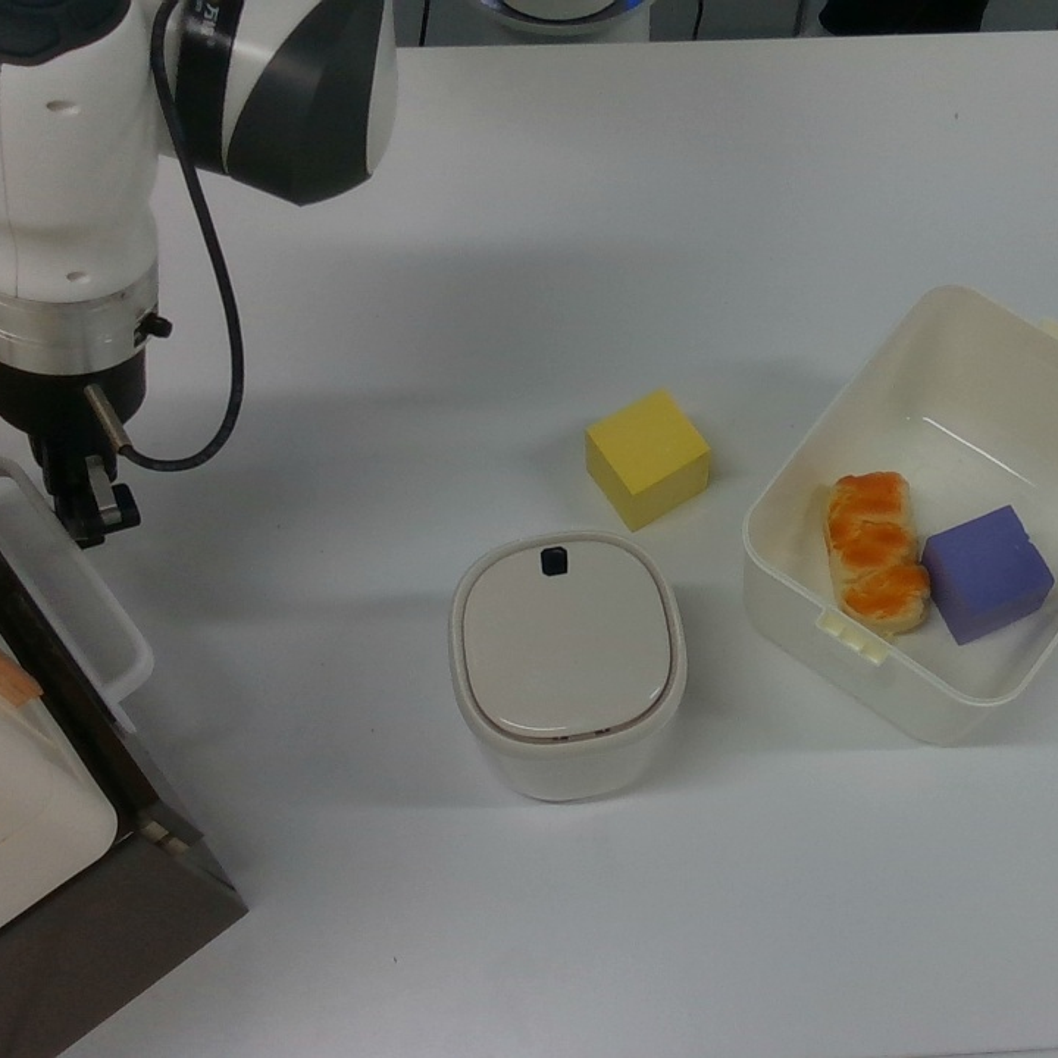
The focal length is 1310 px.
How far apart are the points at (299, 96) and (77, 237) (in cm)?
11.3
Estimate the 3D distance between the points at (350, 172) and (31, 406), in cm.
19.1
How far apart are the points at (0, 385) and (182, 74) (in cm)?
17.8
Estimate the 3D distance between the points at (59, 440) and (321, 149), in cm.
20.0
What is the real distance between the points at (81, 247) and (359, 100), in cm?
13.6
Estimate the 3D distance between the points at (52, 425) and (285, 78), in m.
0.208
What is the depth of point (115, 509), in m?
0.677
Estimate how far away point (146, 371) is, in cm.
66.1
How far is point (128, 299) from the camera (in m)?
0.590
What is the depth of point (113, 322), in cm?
59.3
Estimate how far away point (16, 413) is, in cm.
63.6
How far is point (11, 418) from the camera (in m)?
0.641
